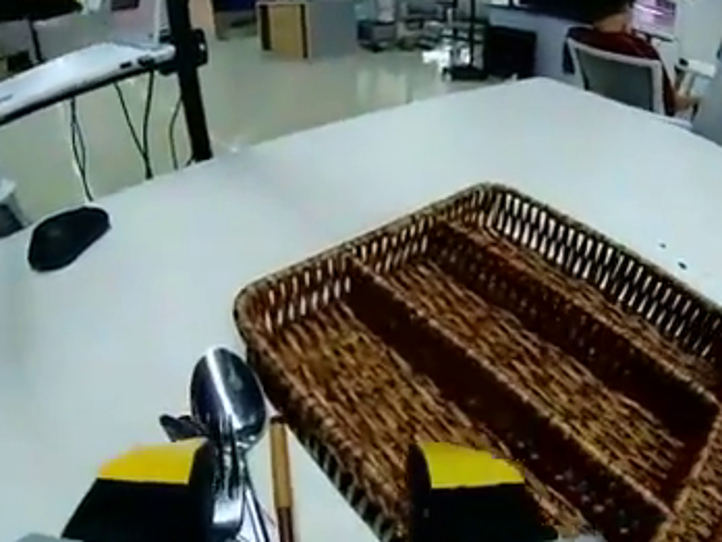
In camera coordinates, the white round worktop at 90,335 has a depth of 0.29m.
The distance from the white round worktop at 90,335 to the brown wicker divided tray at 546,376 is 0.33m.
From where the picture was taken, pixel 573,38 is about 1.58m away.
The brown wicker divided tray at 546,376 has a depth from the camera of 0.26m.
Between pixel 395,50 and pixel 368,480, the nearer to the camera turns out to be pixel 368,480.
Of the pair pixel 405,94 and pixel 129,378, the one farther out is pixel 405,94.
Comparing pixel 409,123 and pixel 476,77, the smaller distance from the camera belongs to pixel 409,123.
